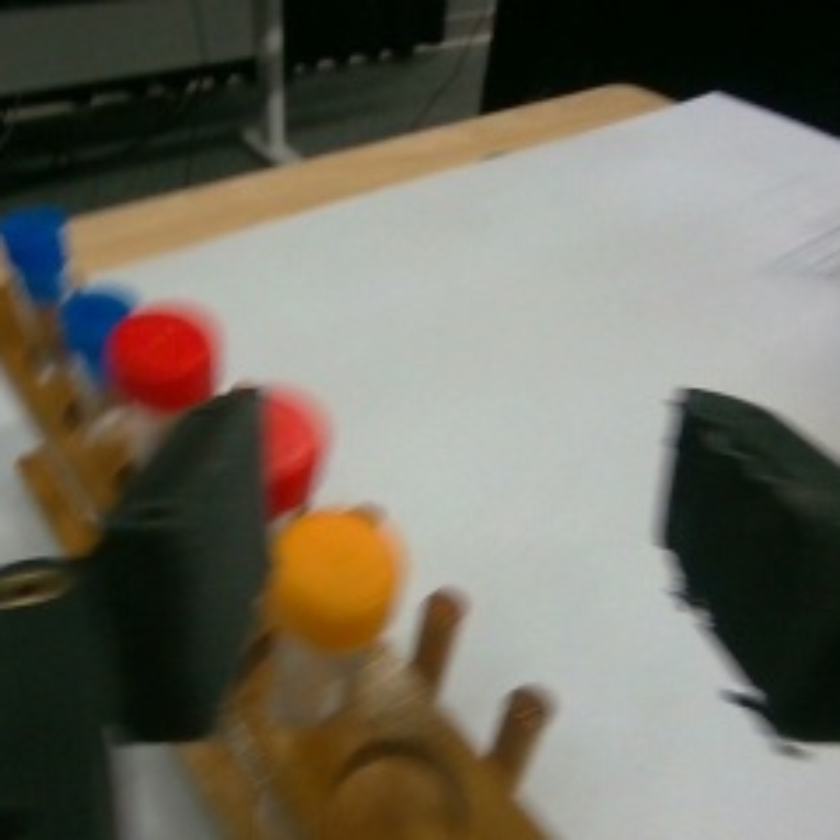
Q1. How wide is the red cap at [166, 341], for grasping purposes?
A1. 22 millimeters.

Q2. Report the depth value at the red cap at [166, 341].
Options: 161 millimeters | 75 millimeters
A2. 161 millimeters

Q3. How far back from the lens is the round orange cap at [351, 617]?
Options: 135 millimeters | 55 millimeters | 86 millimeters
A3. 135 millimeters

